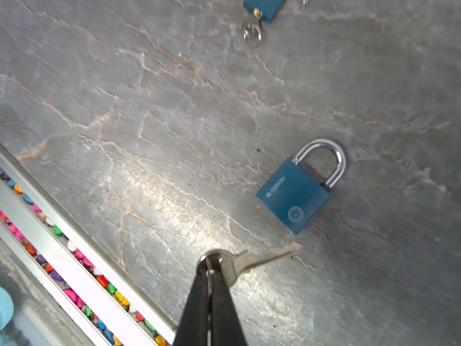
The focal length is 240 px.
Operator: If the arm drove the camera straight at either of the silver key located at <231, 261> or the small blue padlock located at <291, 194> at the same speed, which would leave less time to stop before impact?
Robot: the silver key
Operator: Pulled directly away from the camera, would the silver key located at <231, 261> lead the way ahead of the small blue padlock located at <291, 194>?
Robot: no
